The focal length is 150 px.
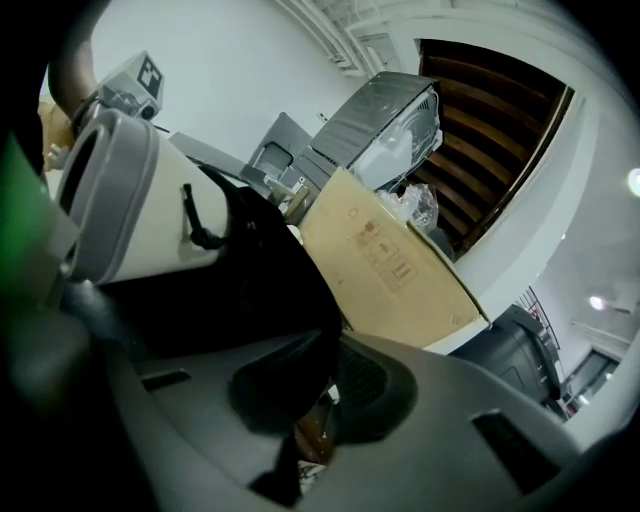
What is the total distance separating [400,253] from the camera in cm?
28.8

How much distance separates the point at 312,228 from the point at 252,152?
2.127 metres

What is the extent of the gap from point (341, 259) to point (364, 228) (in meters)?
0.101

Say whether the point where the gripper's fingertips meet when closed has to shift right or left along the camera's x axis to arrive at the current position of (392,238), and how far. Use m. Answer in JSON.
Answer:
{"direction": "right", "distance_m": 0.149}

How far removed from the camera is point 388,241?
12.05 inches

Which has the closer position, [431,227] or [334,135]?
[431,227]

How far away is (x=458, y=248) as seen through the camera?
5.437ft

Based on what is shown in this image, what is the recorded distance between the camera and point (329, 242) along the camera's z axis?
0.426 m

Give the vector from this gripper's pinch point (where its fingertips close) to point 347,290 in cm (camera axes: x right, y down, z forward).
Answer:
(6.5, 4.2, 27.2)

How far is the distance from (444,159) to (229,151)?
2681 mm

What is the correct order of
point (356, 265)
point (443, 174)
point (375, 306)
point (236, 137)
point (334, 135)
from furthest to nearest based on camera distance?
point (236, 137) > point (443, 174) > point (334, 135) > point (356, 265) > point (375, 306)

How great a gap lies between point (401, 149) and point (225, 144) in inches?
82.07

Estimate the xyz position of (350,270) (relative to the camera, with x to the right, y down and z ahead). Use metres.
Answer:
(0.065, 0.043, 0.374)

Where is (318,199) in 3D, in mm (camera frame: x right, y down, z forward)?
(-21, -178, 478)

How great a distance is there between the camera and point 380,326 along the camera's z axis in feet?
1.040

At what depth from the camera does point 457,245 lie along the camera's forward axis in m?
1.659

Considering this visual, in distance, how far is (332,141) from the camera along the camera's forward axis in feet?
2.690

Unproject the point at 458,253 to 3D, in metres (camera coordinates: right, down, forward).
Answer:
(1.827, 0.000, 1.662)

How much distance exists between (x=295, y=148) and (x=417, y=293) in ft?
8.307

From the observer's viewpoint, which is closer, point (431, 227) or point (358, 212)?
point (358, 212)

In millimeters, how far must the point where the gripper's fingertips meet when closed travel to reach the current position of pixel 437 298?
258

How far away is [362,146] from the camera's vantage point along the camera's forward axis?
69.3cm

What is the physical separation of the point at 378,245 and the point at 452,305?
0.631ft

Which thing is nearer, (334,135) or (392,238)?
(392,238)

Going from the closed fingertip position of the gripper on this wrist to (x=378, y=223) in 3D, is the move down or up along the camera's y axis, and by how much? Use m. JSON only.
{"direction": "up", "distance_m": 0.121}

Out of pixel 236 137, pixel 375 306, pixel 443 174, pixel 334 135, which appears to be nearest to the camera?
pixel 375 306

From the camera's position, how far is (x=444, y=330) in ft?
0.748
